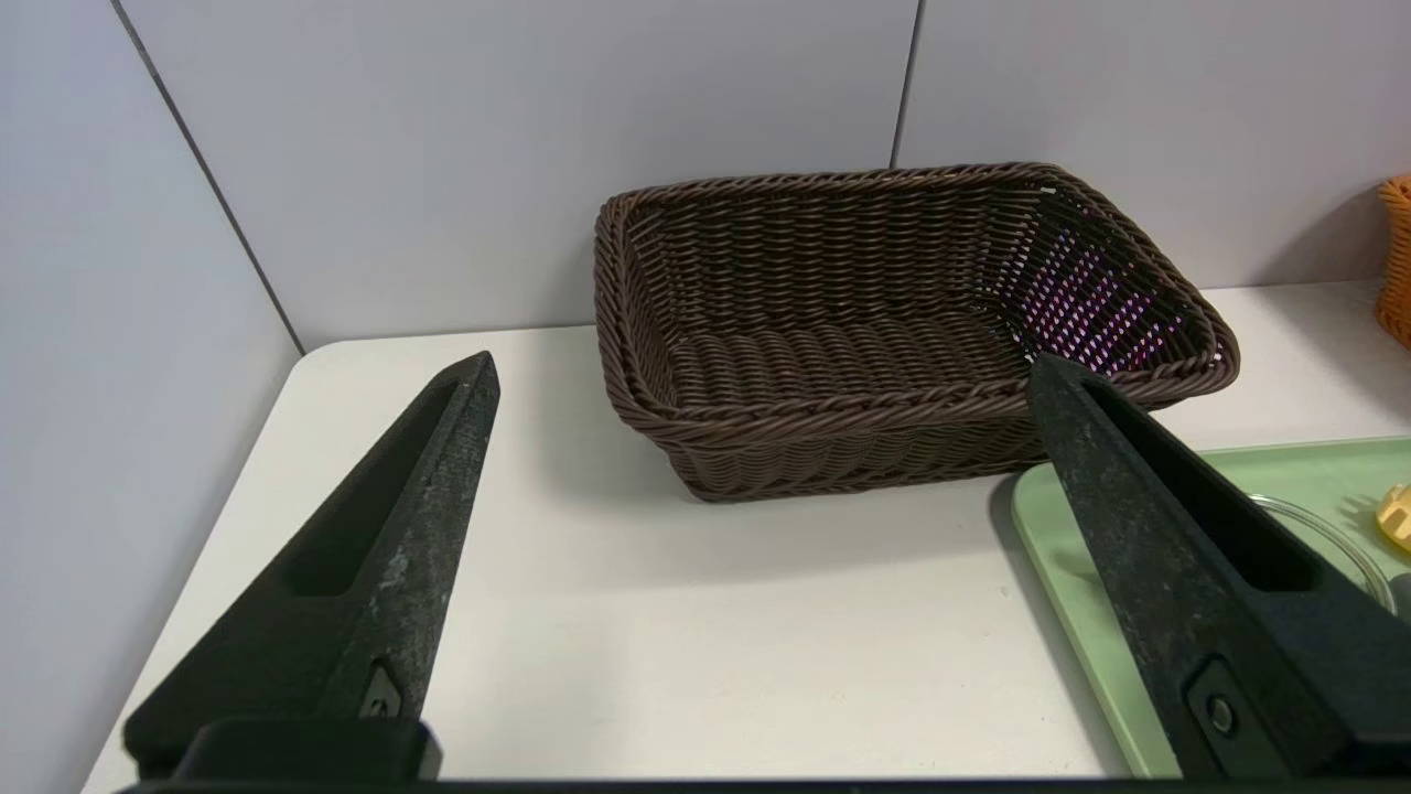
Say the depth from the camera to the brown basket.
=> about 18.9 inches
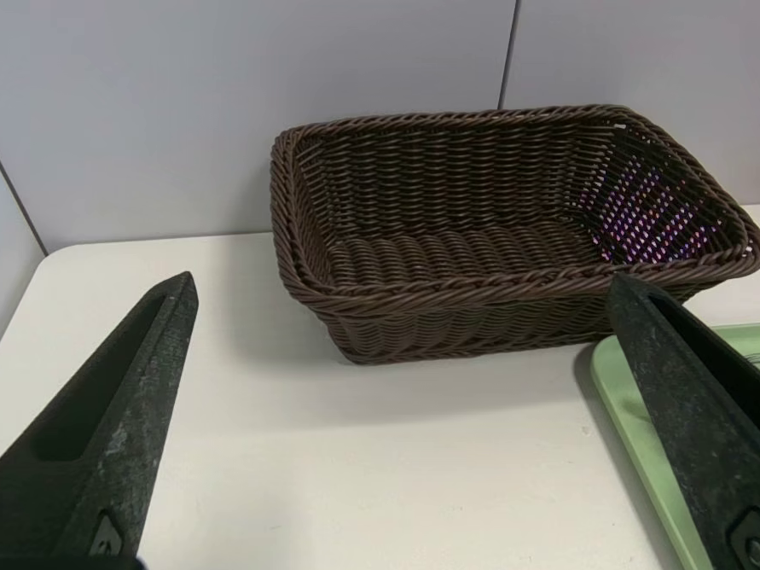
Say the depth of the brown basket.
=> about 19.1 inches
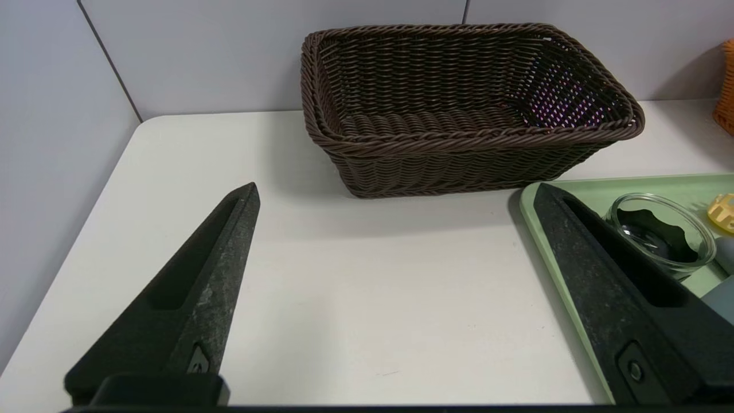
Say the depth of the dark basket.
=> about 18.6 inches
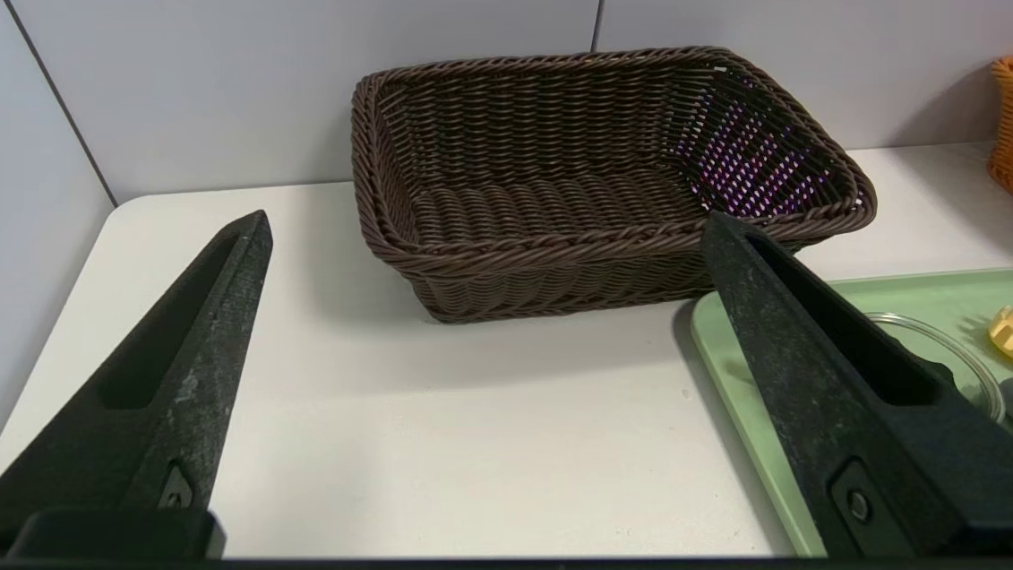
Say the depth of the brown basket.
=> about 11.8 inches
